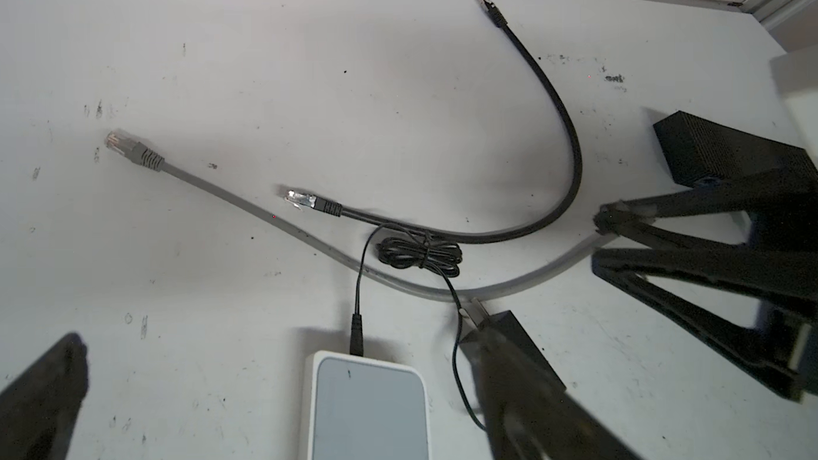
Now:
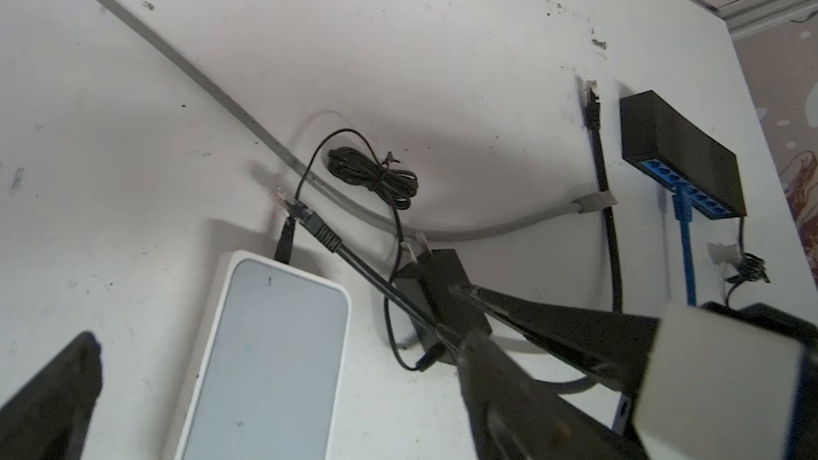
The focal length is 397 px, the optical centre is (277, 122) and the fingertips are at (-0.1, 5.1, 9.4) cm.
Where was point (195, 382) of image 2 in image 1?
out of view
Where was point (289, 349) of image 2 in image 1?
[378, 433]
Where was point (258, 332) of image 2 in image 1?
[348, 422]
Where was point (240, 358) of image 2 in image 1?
[337, 447]
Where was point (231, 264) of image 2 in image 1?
[315, 364]
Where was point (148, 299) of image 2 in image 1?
[254, 408]
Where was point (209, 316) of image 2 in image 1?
[306, 414]
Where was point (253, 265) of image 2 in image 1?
[332, 362]
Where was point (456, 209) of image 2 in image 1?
[507, 268]
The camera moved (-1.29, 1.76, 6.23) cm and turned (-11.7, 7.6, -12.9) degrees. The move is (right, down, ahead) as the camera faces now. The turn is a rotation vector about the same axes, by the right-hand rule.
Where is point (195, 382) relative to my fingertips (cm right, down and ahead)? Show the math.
Match in image 1: out of view, so can't triangulate
Depth by eye ~ 16.9 cm
Right of the camera ~ -3.5 cm
Down from the camera ~ 10.3 cm
Offset = (right, down, depth) - fingertips = (-3.5, 10.3, 16.9) - (-0.1, 5.1, 9.4) = (-3.4, 5.2, 7.5) cm
Would closing now pinch that exact spot? no
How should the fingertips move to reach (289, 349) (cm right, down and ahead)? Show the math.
Match in image 1: (378, 433)
Lens distortion: small, but non-square pixels can throw off triangulation
Depth by eye ~ 18.6 cm
Right of the camera ~ 0.5 cm
Down from the camera ~ 10.0 cm
Offset = (right, down, depth) - fingertips = (0.5, 10.0, 18.6) - (-0.1, 5.1, 9.4) = (0.6, 4.9, 9.2) cm
Would closing now pinch that exact spot? no
